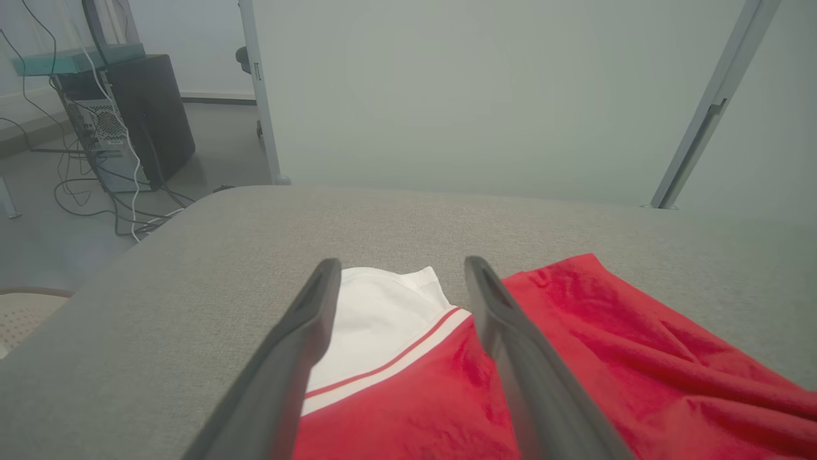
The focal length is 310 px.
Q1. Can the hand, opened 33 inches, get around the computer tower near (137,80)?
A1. Yes.

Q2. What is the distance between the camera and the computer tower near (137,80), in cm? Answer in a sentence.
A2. The computer tower near (137,80) is at a depth of 115.8 centimeters.

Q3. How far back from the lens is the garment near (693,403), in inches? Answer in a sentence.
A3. From the lens, the garment near (693,403) is about 7.5 inches away.

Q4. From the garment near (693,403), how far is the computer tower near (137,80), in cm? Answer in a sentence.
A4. The real-world distance between the garment near (693,403) and the computer tower near (137,80) is approximately 172.8 centimeters.

